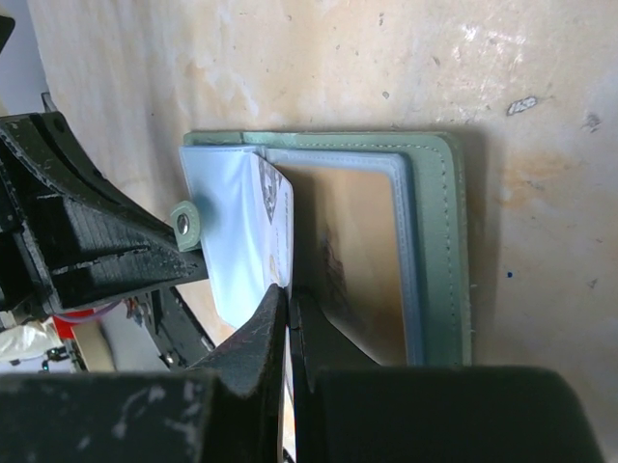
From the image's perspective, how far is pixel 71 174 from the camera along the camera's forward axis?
0.210 metres

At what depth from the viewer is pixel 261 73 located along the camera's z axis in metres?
0.148

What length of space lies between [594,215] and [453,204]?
0.026m

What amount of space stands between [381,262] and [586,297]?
4.8 cm

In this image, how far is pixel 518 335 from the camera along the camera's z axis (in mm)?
97

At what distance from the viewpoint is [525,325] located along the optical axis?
0.095 m

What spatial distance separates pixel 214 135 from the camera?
0.623 feet

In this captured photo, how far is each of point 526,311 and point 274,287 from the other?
0.075 m

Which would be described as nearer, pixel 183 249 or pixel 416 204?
pixel 416 204

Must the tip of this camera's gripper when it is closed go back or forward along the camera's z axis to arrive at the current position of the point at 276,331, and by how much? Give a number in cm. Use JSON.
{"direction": "back", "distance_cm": 5.0}

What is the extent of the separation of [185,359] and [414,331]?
28.3 cm

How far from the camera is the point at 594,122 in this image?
7.3 cm

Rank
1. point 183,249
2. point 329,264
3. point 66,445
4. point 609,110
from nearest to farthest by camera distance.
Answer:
point 66,445
point 609,110
point 329,264
point 183,249

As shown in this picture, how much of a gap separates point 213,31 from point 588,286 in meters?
0.154

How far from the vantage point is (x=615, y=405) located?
8.4cm

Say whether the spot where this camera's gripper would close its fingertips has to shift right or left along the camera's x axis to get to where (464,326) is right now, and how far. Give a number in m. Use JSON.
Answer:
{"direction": "right", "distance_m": 0.043}

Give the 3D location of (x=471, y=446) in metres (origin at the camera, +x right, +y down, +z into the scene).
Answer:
(0.012, 0.016, 0.030)

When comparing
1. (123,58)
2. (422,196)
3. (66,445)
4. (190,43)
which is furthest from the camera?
(123,58)

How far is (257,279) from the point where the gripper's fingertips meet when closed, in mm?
43

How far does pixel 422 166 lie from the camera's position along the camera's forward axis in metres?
0.098

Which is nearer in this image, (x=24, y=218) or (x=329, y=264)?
(x=329, y=264)

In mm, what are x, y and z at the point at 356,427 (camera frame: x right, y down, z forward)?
(4, 15, 31)

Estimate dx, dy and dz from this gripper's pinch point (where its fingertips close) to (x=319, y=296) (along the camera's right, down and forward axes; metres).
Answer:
(0.009, 0.002, 0.000)

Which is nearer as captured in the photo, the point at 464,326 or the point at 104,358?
the point at 464,326

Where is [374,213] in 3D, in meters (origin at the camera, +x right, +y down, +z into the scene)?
(0.018, -0.005, 0.113)

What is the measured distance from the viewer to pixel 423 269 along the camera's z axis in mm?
105

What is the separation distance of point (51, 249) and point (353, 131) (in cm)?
17.4
